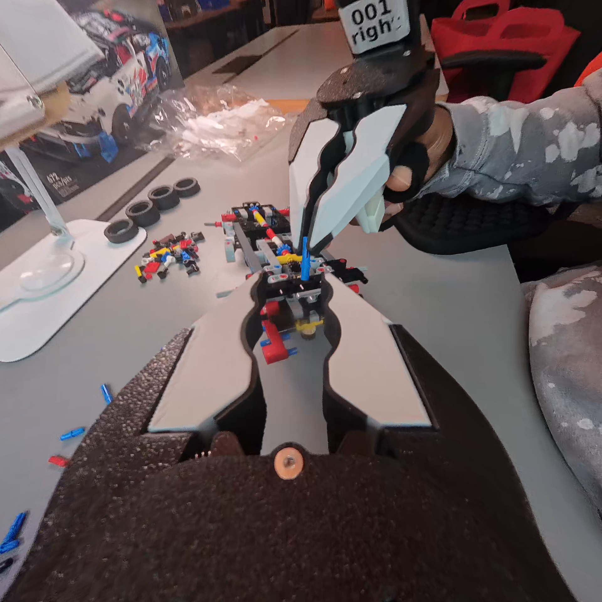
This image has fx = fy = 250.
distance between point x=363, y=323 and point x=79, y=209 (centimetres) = 56.8
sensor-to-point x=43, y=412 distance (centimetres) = 23.2
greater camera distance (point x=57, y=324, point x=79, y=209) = point x=79, y=209
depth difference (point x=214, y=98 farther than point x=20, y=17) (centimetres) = 34.1
